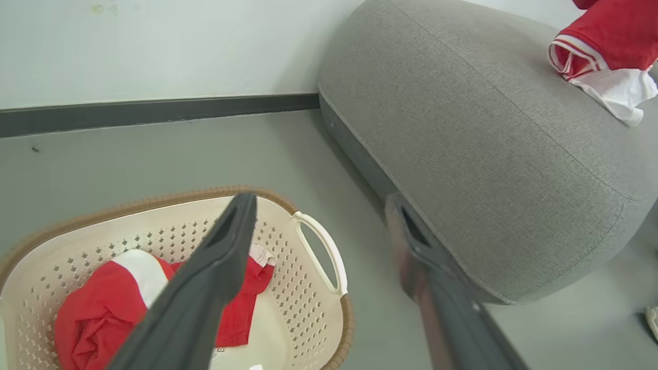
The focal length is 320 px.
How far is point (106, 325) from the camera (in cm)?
31.2
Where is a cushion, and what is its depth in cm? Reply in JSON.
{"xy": [491, 124], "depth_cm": 42.9}
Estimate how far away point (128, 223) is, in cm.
32.3
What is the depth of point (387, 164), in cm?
55.4
